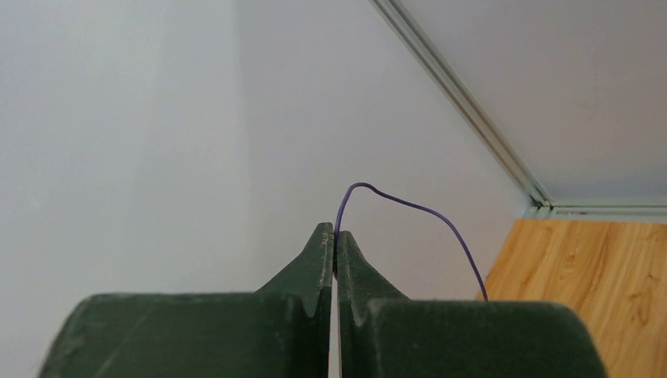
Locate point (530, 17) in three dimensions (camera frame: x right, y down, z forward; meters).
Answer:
(0.294, -0.256, 0.537)

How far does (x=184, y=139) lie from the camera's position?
51.9cm

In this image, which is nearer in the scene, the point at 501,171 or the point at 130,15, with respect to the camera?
the point at 130,15

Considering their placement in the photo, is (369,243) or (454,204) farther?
(454,204)

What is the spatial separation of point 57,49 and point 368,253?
534 mm

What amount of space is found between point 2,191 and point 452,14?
0.684 metres

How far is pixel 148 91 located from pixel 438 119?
51.4 centimetres

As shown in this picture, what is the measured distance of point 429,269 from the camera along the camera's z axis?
70.1 cm

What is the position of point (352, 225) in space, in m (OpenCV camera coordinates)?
(0.033, 0.062, 0.632)

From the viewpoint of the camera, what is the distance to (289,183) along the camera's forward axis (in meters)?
0.585

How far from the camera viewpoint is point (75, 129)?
463 millimetres

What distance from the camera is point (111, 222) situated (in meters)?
0.476

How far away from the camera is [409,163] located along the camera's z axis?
689mm

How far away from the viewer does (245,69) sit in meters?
0.560

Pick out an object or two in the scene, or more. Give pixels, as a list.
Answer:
- thin purple cable (436, 214)

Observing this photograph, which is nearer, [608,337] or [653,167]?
[608,337]

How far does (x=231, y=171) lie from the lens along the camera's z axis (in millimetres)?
546

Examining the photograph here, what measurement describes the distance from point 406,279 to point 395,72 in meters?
0.385
